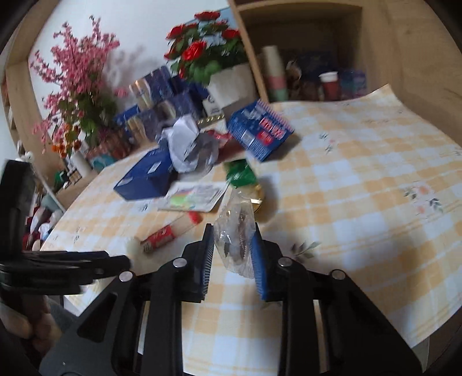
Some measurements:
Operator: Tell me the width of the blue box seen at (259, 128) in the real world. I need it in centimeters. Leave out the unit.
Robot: 8.3
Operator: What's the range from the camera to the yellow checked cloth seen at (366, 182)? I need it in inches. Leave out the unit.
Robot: 6.8
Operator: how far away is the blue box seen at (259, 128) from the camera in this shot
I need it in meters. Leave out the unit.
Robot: 0.260
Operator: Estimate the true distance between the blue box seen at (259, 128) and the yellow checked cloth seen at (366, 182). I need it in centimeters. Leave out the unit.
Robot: 17.2
